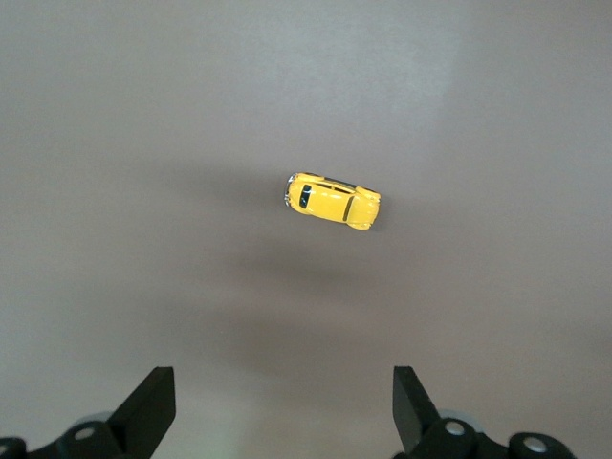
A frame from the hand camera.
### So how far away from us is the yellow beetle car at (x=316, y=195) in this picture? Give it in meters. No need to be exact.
I'd estimate 0.41 meters.

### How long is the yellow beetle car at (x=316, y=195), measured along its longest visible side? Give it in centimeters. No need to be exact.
I'd guess 11 centimeters.

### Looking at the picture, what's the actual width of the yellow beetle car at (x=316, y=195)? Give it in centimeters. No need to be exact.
About 5 centimeters, judging by the image.

